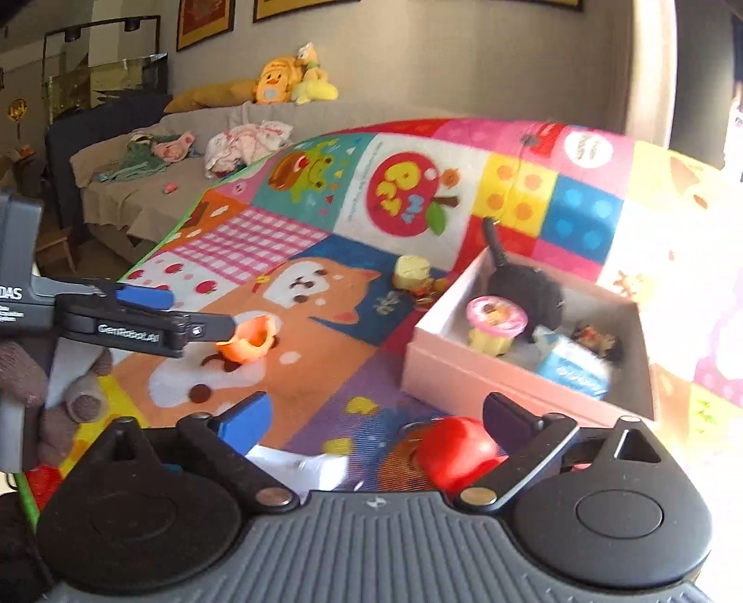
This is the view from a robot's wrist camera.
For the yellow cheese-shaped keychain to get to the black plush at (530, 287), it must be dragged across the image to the right.
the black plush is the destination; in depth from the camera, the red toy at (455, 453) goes farther
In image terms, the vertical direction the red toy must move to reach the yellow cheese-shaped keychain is up.
